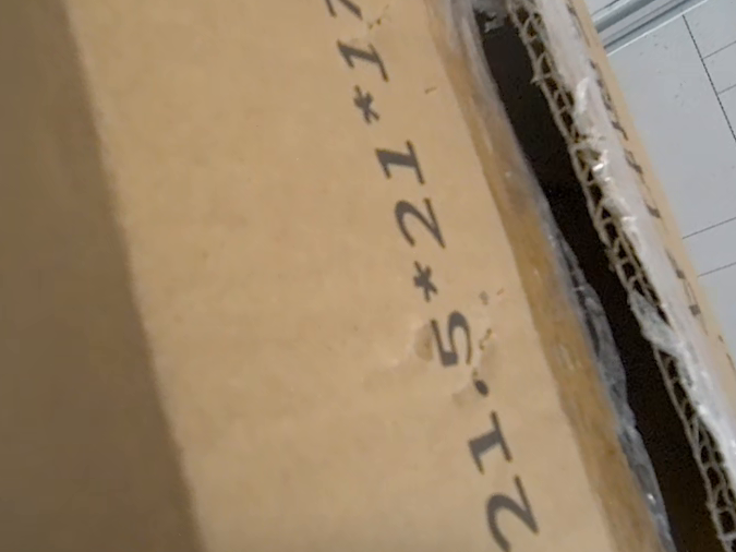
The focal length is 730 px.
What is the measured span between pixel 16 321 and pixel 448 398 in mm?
54

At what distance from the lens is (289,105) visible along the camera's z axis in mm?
92

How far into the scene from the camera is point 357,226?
95 millimetres

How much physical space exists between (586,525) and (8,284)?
90 mm

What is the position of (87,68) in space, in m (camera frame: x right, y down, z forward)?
(-0.029, -0.019, 0.070)

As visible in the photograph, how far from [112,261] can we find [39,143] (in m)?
0.02

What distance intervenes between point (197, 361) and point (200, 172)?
0.02 metres

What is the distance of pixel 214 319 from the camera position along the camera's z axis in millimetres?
71

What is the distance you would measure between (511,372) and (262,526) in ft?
0.19

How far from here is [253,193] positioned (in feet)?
0.27

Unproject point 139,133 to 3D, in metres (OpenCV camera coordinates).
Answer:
(-0.024, -0.014, 0.072)

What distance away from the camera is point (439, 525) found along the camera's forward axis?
0.290 ft

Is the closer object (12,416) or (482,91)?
(12,416)

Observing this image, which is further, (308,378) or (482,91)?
(482,91)

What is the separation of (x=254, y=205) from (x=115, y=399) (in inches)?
1.02

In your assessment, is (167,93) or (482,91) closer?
(167,93)

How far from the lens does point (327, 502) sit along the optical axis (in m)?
0.07

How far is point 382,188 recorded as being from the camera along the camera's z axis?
103mm

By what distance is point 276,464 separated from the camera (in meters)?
0.07

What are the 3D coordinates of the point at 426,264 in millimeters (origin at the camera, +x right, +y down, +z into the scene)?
(7, -1, 105)

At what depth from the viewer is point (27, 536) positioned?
0.247 feet
